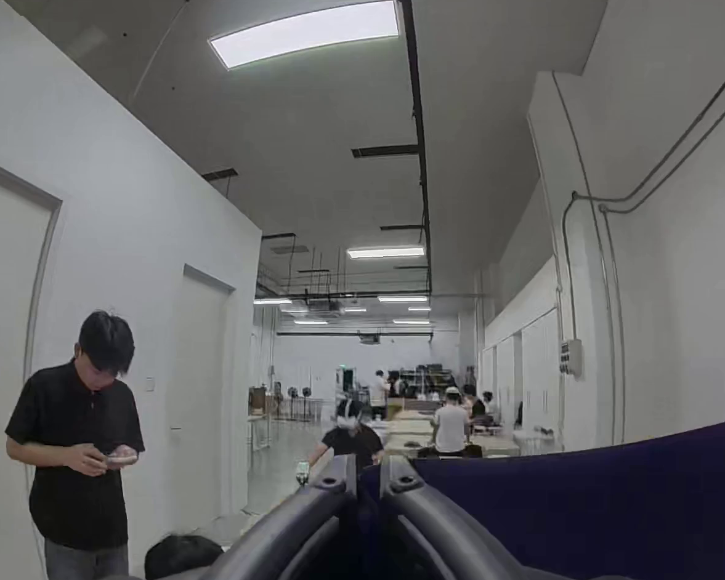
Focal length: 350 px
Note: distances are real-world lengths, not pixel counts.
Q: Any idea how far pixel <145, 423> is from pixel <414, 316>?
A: Somewhere around 6.70 metres.
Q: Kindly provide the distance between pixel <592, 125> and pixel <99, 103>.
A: Close to 4.86 metres.
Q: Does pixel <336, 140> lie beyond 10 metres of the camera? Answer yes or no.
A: No
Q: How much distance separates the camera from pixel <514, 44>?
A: Somewhere near 3.43 metres.
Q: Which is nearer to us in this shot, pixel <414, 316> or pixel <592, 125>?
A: Pixel <592, 125> is in front.
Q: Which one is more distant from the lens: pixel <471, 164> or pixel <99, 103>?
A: Pixel <471, 164>.
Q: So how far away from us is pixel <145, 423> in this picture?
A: Somewhere near 1.99 metres.
